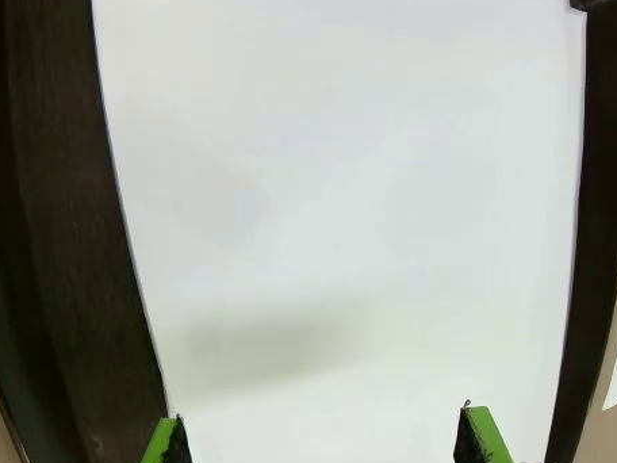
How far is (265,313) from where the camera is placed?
0.178 m

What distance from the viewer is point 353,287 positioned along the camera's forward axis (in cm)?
19.1

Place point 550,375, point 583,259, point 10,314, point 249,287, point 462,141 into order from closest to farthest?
point 10,314 → point 249,287 → point 462,141 → point 583,259 → point 550,375

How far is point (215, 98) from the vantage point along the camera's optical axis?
15.2 cm

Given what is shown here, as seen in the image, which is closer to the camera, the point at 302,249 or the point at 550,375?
the point at 302,249

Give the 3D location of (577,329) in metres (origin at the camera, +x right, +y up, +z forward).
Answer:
(0.157, -0.054, 0.251)

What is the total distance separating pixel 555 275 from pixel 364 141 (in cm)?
14.2

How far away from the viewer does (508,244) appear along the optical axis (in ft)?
0.725

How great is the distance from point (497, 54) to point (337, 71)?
0.260 feet

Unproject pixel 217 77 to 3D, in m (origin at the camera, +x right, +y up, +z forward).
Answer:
(-0.029, 0.050, 0.151)

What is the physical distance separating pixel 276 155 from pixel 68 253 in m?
0.077

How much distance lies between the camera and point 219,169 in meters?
0.159

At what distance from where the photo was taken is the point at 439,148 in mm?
192

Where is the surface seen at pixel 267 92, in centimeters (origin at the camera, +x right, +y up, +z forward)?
(-1.4, 4.6, 15.9)

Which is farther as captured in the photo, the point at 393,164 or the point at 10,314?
the point at 393,164

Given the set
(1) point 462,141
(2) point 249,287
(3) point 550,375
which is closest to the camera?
(2) point 249,287

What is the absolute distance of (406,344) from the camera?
20.9 centimetres

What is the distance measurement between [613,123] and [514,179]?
0.230 ft

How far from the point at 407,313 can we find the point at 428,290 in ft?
0.044

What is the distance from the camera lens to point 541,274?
0.237 meters

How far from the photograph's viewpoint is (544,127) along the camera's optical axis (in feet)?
0.703

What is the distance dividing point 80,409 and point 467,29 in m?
0.212

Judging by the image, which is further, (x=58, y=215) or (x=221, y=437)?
(x=221, y=437)
